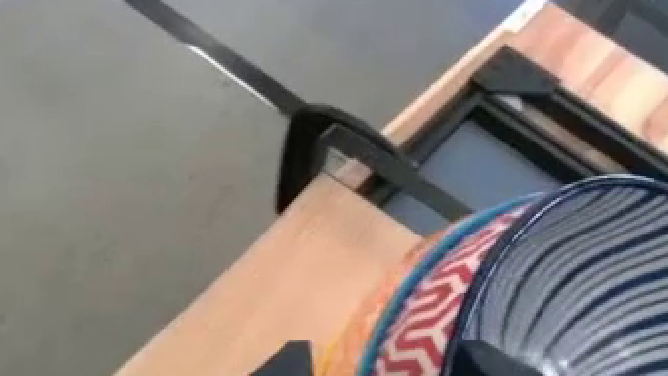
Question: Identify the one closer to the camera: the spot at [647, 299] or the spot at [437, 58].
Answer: The spot at [647, 299]

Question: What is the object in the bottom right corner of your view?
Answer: It is a stack of colourful patterned bowls.

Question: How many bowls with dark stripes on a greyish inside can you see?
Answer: You can see one bowl like that.

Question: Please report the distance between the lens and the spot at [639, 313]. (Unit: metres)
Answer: Around 0.16 m

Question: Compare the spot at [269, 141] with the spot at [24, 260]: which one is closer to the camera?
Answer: The spot at [24, 260]

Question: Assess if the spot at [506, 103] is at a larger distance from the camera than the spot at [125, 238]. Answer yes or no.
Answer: No

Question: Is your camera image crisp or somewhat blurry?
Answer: The image is somewhat blurry, with soft edges and little fine detail.

